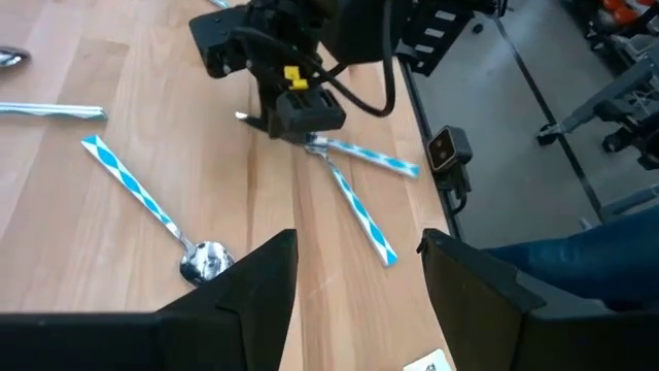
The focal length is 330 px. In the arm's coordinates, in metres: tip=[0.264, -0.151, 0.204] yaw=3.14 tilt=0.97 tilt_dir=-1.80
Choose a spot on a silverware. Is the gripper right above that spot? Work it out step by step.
Silverware: pixel (88, 112)
Where the gripper would land: (266, 345)
Error right in the image ≈ -0.196 m
Error up in the image ≈ 0.196 m
Image right, in the arm's axes = (cos(yaw), sin(yaw)) = (cos(3.14), sin(3.14)) = (-1.000, 0.002)
Image up, in the arm's axes = (-sin(yaw), cos(yaw)) = (-0.002, -1.000)
Move = error right × image right + error up × image up = -0.196 × (-1.000, 0.002) + 0.196 × (-0.002, -1.000) = (0.196, -0.196) m
Goal = tip + move = (0.264, -0.151) + (0.196, -0.196) = (0.460, -0.347) m
Distance to move = √(0.196² + (-0.196)²) = 0.277 m
Lined up (within 0.02 m)? 0.277 ≥ 0.02, so no
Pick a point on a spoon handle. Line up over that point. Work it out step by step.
Spoon handle: pixel (97, 147)
Where the gripper would land: (266, 345)
Error right in the image ≈ -0.176 m
Error up in the image ≈ 0.159 m
Image right, in the arm's axes = (cos(yaw), sin(yaw)) = (cos(3.14), sin(3.14)) = (-1.000, 0.002)
Image up, in the arm's axes = (-sin(yaw), cos(yaw)) = (-0.002, -1.000)
Move = error right × image right + error up × image up = -0.176 × (-1.000, 0.002) + 0.159 × (-0.002, -1.000) = (0.176, -0.159) m
Goal = tip + move = (0.264, -0.151) + (0.176, -0.159) = (0.440, -0.310) m
Distance to move = √(0.176² + (-0.159)²) = 0.237 m
Lined up before the move (within 0.02 m)? 0.237 ≥ 0.02, so no
